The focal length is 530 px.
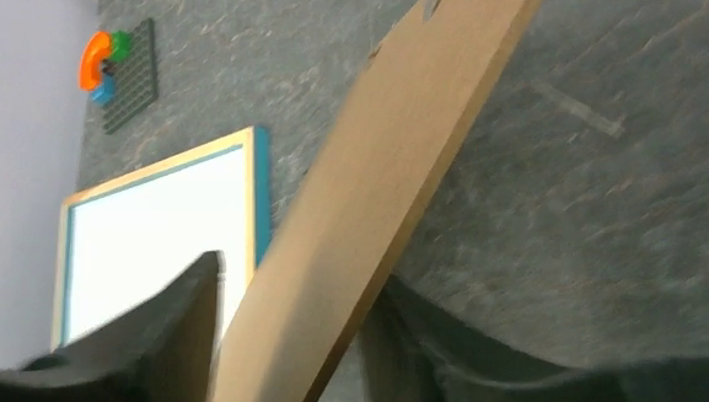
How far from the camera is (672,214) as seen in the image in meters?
0.326

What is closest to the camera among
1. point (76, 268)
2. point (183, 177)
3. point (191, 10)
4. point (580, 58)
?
point (580, 58)

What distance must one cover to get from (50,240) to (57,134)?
0.178m

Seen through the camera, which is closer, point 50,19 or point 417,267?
point 417,267

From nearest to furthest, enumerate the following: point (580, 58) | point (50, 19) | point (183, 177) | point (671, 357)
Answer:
point (671, 357), point (580, 58), point (183, 177), point (50, 19)

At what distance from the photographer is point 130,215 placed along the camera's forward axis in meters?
0.676

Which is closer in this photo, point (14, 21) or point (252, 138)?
point (252, 138)

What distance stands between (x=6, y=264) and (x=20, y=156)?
0.571 ft

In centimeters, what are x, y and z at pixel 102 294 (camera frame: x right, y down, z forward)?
(-34.5, 12.8, 69.1)

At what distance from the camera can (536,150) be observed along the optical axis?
0.377m

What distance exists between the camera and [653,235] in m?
0.330

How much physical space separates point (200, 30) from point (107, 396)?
65.1 centimetres

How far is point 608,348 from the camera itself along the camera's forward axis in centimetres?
33.4

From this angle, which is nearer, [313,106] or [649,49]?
[649,49]

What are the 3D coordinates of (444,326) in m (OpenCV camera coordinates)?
(0.015, 0.022, 0.093)

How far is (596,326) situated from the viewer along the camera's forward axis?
34.0 centimetres

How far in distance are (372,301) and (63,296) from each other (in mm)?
765

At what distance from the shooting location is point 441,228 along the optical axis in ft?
1.347

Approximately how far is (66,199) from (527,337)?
2.275 feet

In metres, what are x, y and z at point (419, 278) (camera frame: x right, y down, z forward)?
(0.048, 0.059, 0.415)

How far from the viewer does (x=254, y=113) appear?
558 mm

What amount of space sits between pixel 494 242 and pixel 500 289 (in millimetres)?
32

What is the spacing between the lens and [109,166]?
73.5 cm
